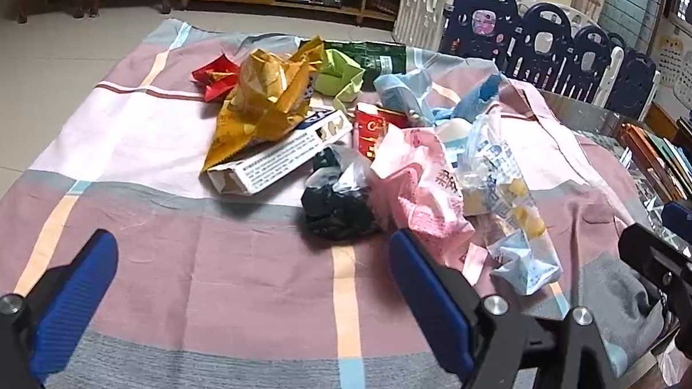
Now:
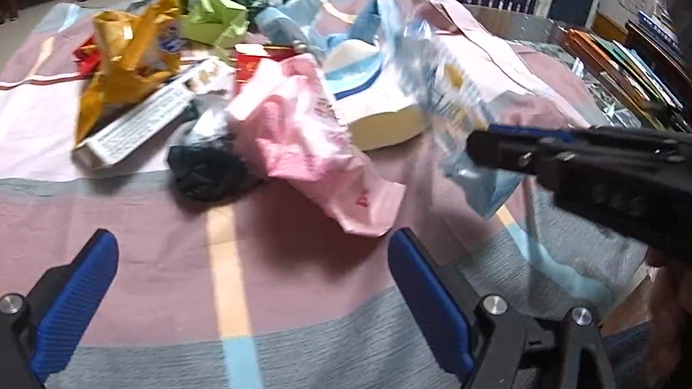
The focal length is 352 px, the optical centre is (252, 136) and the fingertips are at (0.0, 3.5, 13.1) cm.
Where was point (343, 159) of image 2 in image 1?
[462, 223]
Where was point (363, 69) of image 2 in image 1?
[463, 146]
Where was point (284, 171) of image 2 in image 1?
[419, 227]
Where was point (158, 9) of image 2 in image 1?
[307, 60]
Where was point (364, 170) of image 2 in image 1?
[472, 234]
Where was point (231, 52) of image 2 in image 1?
[349, 107]
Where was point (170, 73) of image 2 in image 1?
[302, 118]
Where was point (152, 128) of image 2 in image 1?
[288, 166]
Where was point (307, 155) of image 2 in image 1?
[436, 216]
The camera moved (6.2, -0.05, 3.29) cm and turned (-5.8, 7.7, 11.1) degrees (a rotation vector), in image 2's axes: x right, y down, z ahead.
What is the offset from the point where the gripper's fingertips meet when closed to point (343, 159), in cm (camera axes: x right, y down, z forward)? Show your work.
In image 1: (462, 223)
Lens distortion: too large to triangulate
Estimated depth ~ 16.5 cm
Right of the camera = (x - centre x) * depth / focal length = (343 - 252) * 16.5 / 352 = 4.3 cm
Down from the camera = (y - centre y) * depth / focal length = (159 - 136) * 16.5 / 352 = 1.1 cm
Offset = (right, down, depth) - fingertips = (4.3, 1.1, 16.5) - (0.0, 3.5, 13.1) = (4.3, -2.4, 3.4) cm
Between the fingers? no
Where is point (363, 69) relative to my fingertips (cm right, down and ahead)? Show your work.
In image 1: (463, 146)
Lens distortion: too large to triangulate
Estimated depth ~ 27.1 cm
Right of the camera ~ 9.0 cm
Down from the camera ~ -5.4 cm
Offset = (right, down, depth) - fingertips = (9.0, -5.4, 27.1) - (0.0, 3.5, 13.1) = (9.0, -8.9, 14.0) cm
Between the fingers? no
